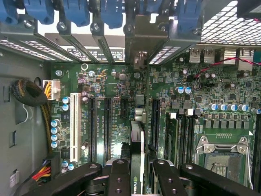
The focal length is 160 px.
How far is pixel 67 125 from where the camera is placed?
209 millimetres

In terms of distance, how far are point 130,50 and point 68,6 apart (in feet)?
0.21

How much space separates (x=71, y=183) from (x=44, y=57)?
145mm

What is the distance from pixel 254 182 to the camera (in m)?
0.22

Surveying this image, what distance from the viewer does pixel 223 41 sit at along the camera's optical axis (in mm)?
165

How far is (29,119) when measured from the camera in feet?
0.57

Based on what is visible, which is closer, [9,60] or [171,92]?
[9,60]

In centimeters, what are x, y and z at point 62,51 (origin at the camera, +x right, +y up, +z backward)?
(-6.2, 4.4, -14.7)

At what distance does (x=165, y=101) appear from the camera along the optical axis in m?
0.21

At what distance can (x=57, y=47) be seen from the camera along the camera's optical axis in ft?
0.43

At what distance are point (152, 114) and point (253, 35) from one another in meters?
0.13

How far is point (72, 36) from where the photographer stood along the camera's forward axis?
10.3cm

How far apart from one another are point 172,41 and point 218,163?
0.19m

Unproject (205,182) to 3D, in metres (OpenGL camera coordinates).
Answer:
(0.043, -0.047, -0.090)

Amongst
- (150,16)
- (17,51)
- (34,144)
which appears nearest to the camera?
(150,16)

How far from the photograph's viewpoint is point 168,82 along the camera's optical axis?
0.21 meters

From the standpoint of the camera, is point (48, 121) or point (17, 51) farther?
point (48, 121)
